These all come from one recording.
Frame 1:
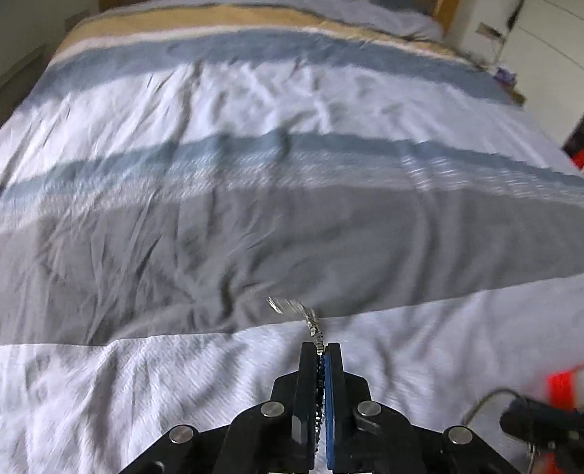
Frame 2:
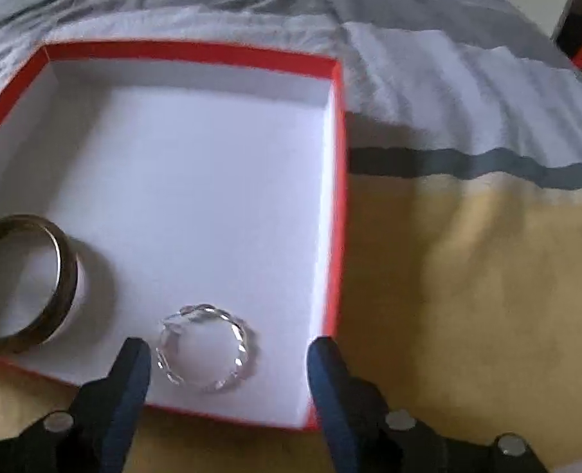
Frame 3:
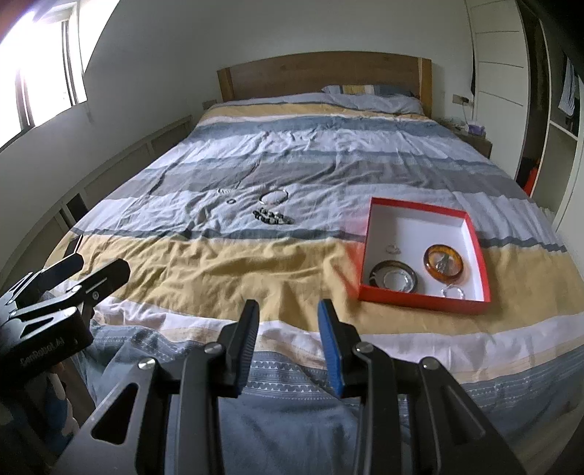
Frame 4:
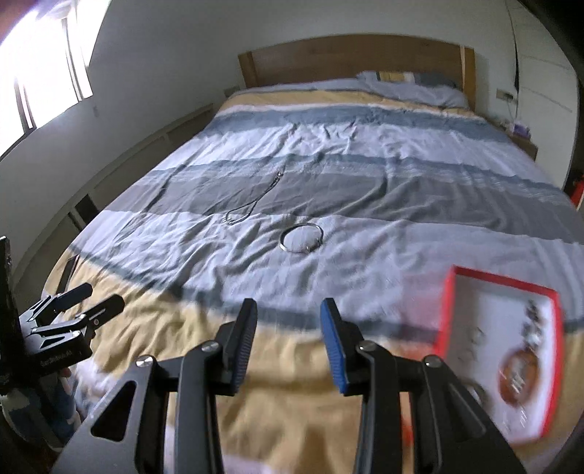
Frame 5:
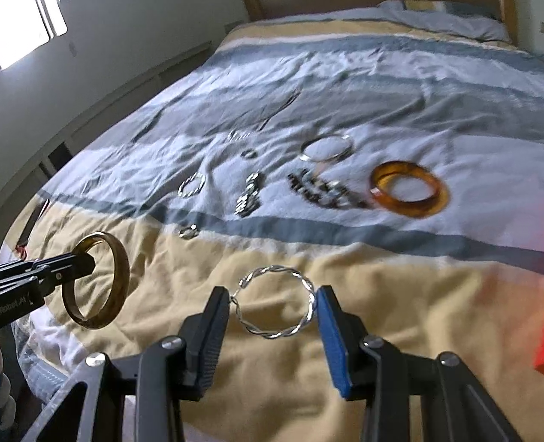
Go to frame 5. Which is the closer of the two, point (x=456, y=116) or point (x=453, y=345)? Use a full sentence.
Comparing point (x=456, y=116) and point (x=453, y=345), the smaller distance from the camera belongs to point (x=453, y=345).
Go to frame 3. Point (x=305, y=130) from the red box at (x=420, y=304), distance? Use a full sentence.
Between point (x=305, y=130) and the red box at (x=420, y=304), the distance is 95.4 cm.
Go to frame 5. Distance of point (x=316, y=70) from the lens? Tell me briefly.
Looking through the camera, point (x=316, y=70) is about 57.5 cm away.
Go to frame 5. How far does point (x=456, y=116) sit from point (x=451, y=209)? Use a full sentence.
The vector from point (x=451, y=209) to point (x=456, y=116) has a length of 20.7 cm.
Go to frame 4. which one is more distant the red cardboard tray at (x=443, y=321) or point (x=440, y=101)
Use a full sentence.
Between point (x=440, y=101) and the red cardboard tray at (x=443, y=321), the one that lies farther from the camera is point (x=440, y=101).
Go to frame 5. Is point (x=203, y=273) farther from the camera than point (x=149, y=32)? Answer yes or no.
no
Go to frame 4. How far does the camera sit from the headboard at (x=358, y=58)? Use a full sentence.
Looking through the camera, the headboard at (x=358, y=58) is about 111.7 cm away.
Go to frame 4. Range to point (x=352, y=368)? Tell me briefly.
The camera is separated from point (x=352, y=368) by 7.0 cm.
